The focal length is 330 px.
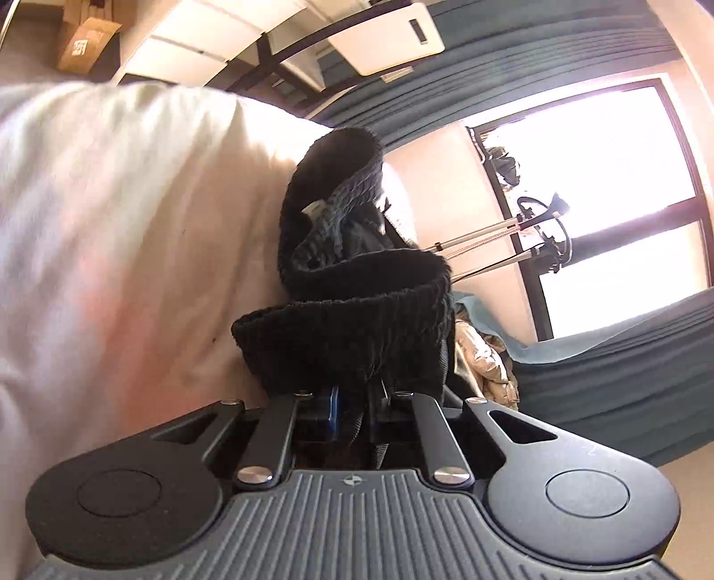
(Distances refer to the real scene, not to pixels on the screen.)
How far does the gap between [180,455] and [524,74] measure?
6.089 ft

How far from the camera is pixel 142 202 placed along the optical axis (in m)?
0.146

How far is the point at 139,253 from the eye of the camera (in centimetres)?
14.6

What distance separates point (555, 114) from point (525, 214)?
796 mm

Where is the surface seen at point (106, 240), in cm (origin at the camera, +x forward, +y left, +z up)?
(12.4, 11.7, 2.7)

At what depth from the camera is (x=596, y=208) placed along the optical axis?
1464 mm

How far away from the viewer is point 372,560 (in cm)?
3.9

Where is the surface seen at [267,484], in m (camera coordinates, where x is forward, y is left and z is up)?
(0.058, 0.017, -0.037)

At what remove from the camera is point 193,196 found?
0.609 feet

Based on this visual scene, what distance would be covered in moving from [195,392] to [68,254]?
0.332ft

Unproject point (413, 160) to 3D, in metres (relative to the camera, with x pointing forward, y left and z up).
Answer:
(1.625, -0.313, 0.720)

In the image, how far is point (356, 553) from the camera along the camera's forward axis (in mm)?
41

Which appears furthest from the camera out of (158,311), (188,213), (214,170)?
(214,170)

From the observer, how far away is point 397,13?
74.3 cm

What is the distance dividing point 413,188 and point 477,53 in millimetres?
840

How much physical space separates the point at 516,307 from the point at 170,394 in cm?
176.9

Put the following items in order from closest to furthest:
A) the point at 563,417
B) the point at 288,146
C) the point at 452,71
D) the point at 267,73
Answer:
the point at 288,146 → the point at 267,73 → the point at 452,71 → the point at 563,417

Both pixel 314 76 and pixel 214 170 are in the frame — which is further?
pixel 314 76

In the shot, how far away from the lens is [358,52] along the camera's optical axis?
94.1cm

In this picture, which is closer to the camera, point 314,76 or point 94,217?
point 94,217

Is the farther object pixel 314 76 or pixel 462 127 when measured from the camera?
pixel 462 127

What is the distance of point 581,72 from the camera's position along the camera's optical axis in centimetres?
109.8

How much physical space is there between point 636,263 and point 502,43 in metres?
1.414
